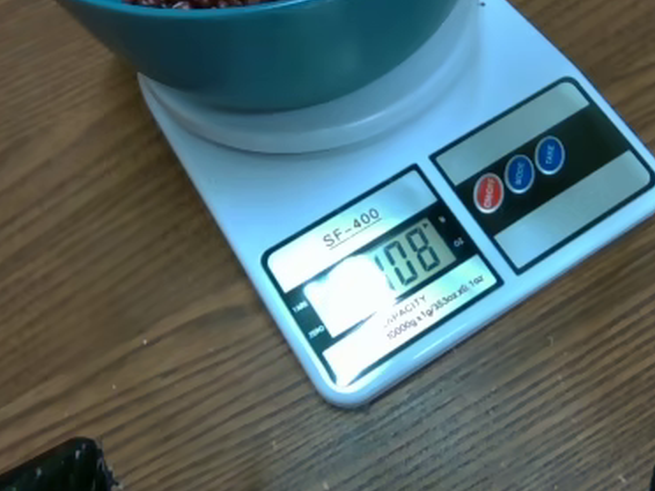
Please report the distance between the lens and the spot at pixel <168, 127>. roughly 239 mm
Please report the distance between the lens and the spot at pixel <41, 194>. roughly 262 mm
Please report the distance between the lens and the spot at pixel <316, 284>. roughly 202 mm
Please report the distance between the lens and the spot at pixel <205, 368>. roughly 215 mm
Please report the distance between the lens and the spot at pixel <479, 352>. roughly 201 mm
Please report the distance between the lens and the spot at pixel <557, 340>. roughly 198 mm
